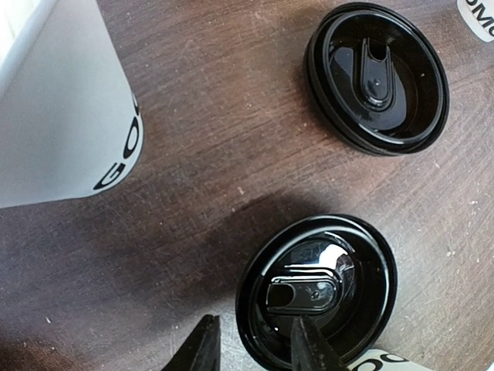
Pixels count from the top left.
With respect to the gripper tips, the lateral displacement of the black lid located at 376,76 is 69 mm right.
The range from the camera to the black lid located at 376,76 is 129 mm.
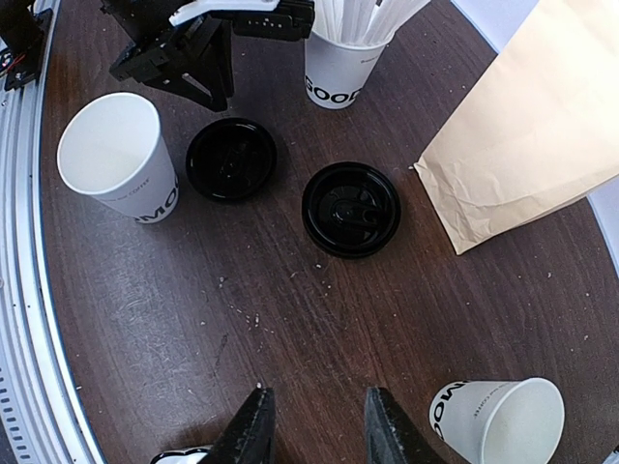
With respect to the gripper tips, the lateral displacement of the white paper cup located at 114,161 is 141 mm left.
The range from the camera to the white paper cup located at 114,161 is 196 mm.
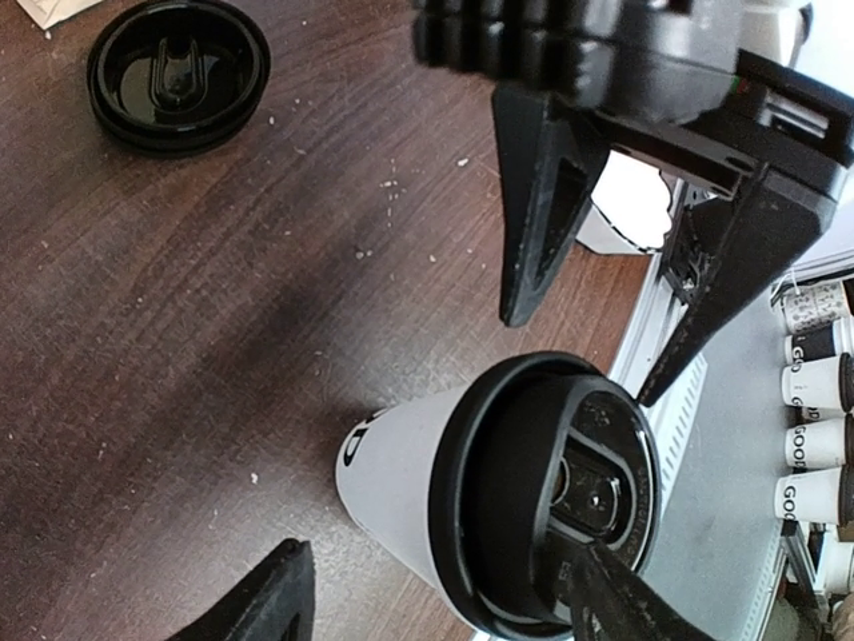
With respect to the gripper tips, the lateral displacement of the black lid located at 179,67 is 131 mm left.
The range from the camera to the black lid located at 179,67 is 170 mm.
